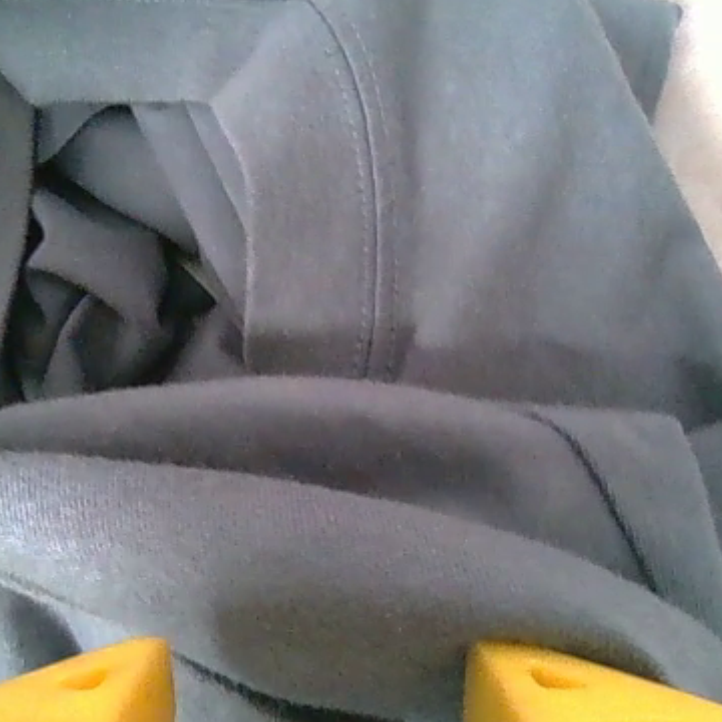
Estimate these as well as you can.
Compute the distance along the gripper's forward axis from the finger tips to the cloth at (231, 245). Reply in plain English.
Something like 9.2 centimetres.
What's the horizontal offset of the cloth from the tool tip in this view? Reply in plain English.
It comes to 1.8 centimetres to the left.
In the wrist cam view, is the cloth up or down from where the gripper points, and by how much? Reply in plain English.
2.6 centimetres up in the wrist view.
